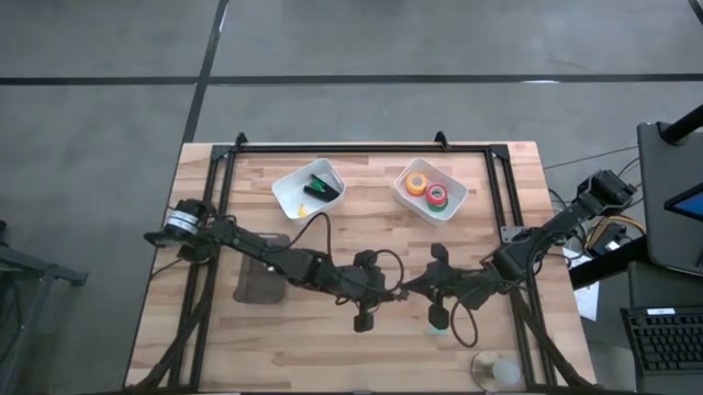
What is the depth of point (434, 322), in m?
0.736
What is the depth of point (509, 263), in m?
0.702
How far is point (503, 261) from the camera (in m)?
0.707
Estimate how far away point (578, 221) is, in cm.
66.7
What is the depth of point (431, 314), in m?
0.745
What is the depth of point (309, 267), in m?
0.727
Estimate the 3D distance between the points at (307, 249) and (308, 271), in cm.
4.6
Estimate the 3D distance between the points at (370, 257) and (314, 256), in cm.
14.0
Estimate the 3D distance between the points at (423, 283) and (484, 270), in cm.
16.7
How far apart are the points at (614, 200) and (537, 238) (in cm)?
16.9
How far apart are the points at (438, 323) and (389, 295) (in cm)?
13.2
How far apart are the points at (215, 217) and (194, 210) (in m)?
0.060
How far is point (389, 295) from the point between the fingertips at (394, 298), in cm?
1.9
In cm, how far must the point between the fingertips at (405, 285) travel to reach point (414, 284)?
2.2
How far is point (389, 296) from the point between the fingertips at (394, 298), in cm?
2.5
